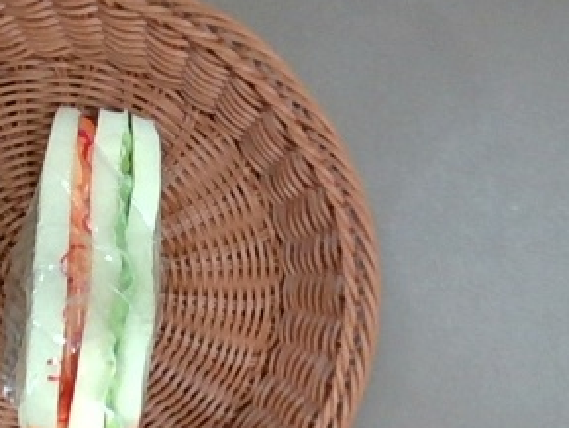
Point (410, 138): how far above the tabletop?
0.0 centimetres.
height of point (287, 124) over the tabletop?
5.8 centimetres.
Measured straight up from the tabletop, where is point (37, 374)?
11.3 centimetres.
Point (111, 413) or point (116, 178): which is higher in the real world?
Point (111, 413).
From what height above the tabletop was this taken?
38.0 centimetres.
